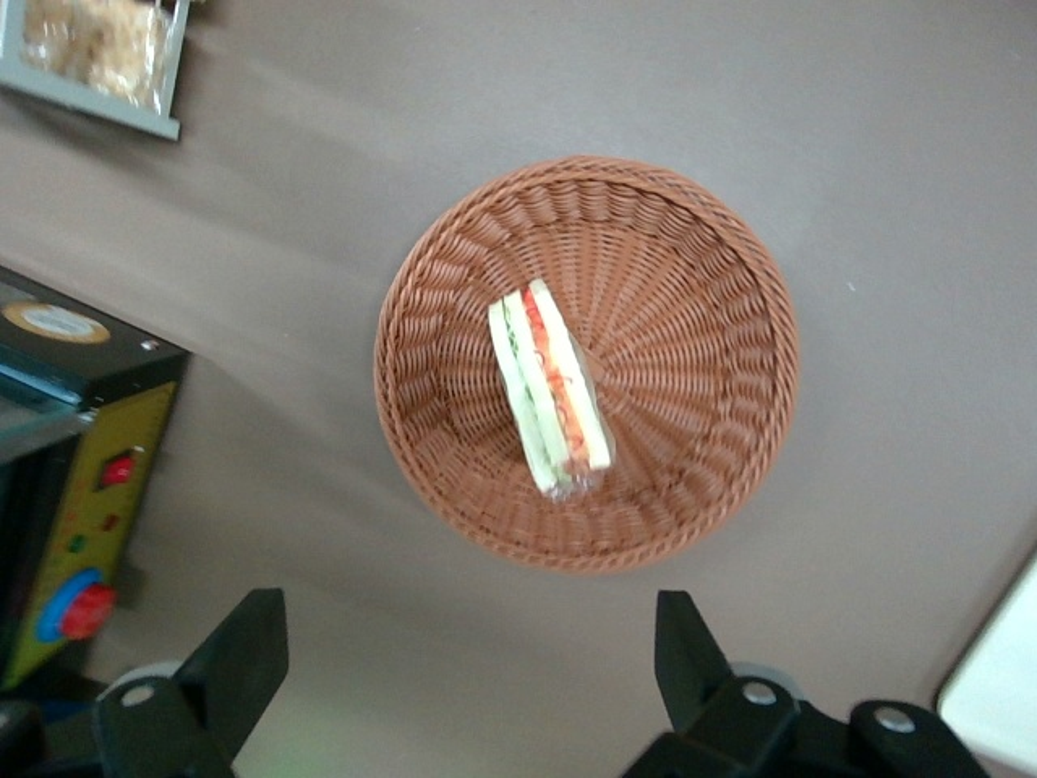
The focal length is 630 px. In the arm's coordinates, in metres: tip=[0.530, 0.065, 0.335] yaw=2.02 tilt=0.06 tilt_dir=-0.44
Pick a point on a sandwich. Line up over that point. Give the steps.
Sandwich: at (551, 397)
Spot straight below the gripper: (518, 402)
Gap right in the picture ≈ 0.021 m
Gap up in the picture ≈ 0.004 m
Picture right, in the arm's axes = (cos(yaw), sin(yaw)) = (cos(2.02), sin(2.02)) = (-0.434, 0.901)
Picture up, in the arm's axes = (-sin(yaw), cos(yaw)) = (-0.901, -0.434)
Move = gap right × picture right + gap up × picture up = 0.021 × (-0.434, 0.901) + 0.004 × (-0.901, -0.434) = (-0.013, 0.017) m
Target = tip + move = (0.530, 0.065) + (-0.013, 0.017) = (0.517, 0.082) m
Length of the move = √((-0.013)² + 0.017²) = 0.021 m
Lined up already (within 0.02 m)? 0.021 ≥ 0.02, so no
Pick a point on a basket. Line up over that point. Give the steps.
Basket: at (713, 292)
Spot straight below the gripper: (518, 402)
Gap right in the picture ≈ 0.141 m
Gap up in the picture ≈ 0.066 m
Picture right, in the arm's axes = (cos(yaw), sin(yaw)) = (cos(2.02), sin(2.02)) = (-0.434, 0.901)
Picture up, in the arm's axes = (-sin(yaw), cos(yaw)) = (-0.901, -0.434)
Move = gap right × picture right + gap up × picture up = 0.141 × (-0.434, 0.901) + 0.066 × (-0.901, -0.434) = (-0.121, 0.098) m
Target = tip + move = (0.530, 0.065) + (-0.121, 0.098) = (0.409, 0.163) m
Length of the move = √((-0.121)² + 0.098²) = 0.156 m
Lined up already (within 0.02 m)? 0.156 ≥ 0.02, so no
